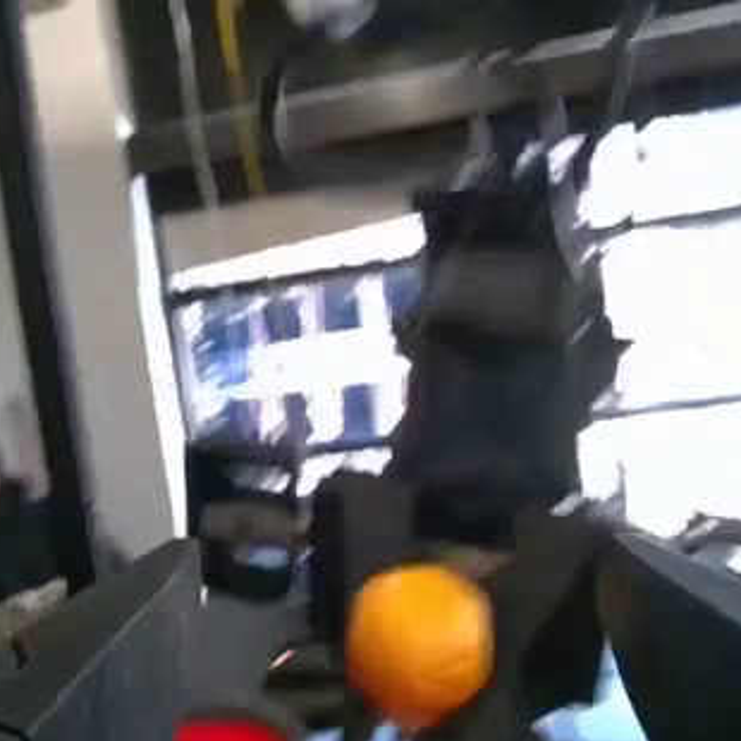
Q1. Edge to edge, how wide is the orange fruit? Tell me briefly.
A1. 3.1 centimeters or so.

Q2. The orange fruit — depth? Answer in a sentence.
A2. It's roughly 15.3 centimeters from the lens.

